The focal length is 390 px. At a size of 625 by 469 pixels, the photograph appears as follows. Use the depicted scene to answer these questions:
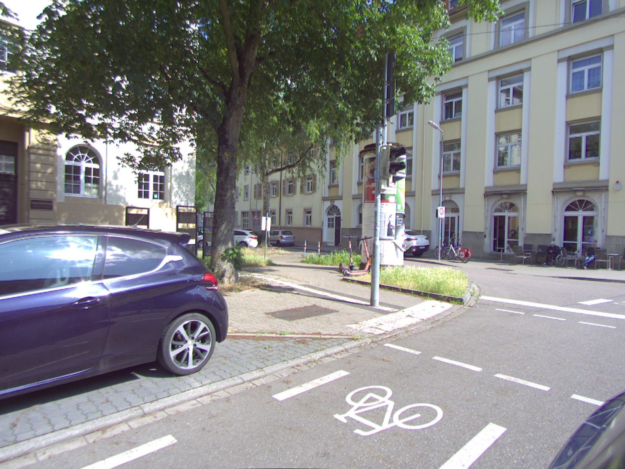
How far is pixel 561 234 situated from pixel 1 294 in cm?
2434

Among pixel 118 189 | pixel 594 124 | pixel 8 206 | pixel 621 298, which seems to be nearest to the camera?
pixel 621 298

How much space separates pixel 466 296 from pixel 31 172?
16651 mm

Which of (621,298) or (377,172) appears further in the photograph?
(621,298)

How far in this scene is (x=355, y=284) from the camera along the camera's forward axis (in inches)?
400

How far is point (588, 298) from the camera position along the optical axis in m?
9.84

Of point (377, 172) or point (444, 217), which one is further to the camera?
point (444, 217)

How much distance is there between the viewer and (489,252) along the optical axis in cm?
2425

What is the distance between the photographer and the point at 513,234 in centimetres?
2601

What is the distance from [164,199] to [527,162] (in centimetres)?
2030

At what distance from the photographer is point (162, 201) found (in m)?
20.1

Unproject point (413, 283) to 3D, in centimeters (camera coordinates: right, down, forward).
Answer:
(245, 115, 976)

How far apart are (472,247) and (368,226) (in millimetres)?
14444

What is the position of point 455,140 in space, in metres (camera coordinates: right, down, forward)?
(9.43, -5.98, 26.40)

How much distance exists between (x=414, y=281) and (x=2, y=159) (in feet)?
54.9

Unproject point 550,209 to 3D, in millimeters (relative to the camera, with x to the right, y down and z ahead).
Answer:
(12828, -1295, 21974)

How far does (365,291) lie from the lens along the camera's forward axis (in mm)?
9229

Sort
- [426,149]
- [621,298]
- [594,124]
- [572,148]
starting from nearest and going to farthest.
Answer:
[621,298], [572,148], [594,124], [426,149]

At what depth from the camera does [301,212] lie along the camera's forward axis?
38509 millimetres

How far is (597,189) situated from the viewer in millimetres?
20573

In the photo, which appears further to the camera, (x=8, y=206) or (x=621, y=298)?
(x=8, y=206)

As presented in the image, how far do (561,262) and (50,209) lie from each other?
2472cm

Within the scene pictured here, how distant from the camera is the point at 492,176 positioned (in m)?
24.4
